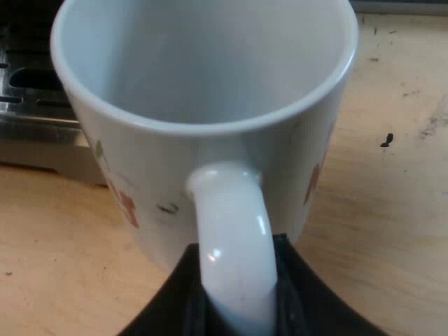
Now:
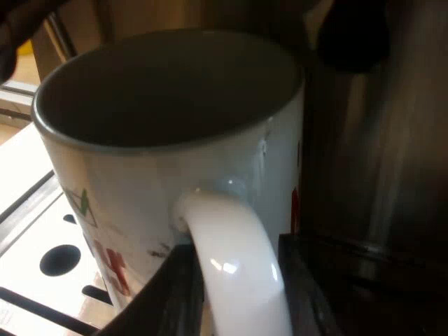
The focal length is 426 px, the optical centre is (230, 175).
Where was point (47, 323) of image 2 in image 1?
out of view
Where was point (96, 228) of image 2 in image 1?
moved
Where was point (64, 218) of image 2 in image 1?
out of view
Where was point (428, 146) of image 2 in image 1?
out of view
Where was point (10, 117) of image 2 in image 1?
out of view
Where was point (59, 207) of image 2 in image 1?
out of view
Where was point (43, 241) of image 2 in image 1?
out of view
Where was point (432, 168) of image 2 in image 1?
out of view
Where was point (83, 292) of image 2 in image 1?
out of view
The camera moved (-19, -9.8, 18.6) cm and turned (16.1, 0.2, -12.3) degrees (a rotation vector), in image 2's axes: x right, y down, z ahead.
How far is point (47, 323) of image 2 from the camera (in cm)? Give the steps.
In image 1: out of view, so can't triangulate
Depth by eye ~ 18.5 cm
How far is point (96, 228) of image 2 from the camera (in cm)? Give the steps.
In image 1: it moved, so can't triangulate
Depth by eye ~ 12.9 cm
